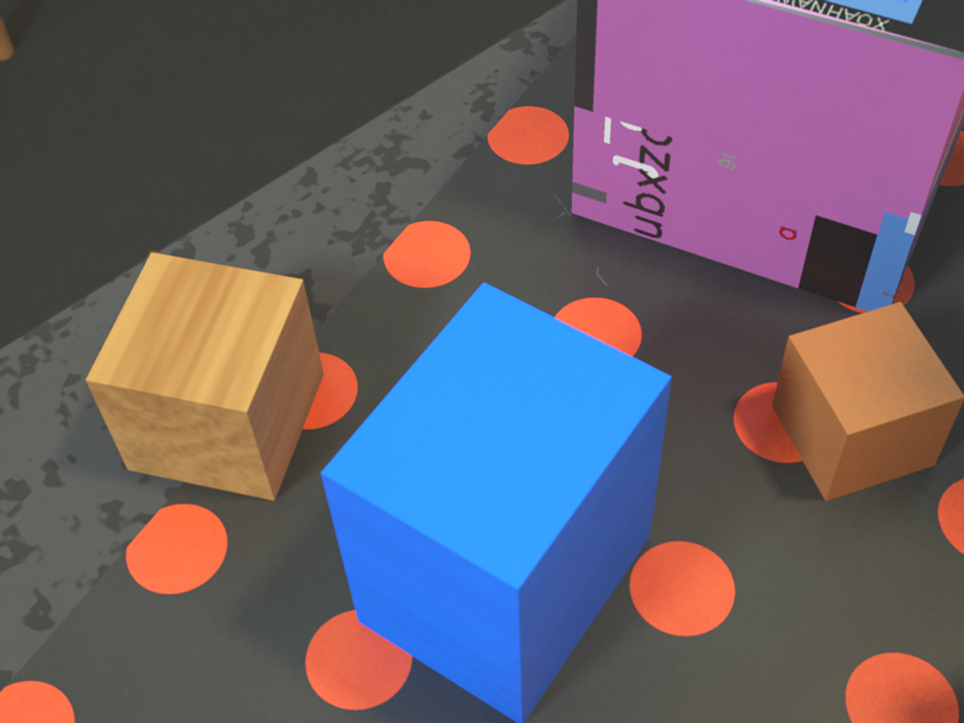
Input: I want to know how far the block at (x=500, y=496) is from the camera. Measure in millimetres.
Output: 204
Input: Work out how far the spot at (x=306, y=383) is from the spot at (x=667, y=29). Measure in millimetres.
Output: 98
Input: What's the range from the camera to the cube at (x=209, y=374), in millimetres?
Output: 246
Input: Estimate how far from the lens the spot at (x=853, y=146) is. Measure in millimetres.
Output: 254
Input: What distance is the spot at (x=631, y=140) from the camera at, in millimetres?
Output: 280
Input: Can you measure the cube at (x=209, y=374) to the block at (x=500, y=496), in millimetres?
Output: 69
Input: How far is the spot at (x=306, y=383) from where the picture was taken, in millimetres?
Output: 272
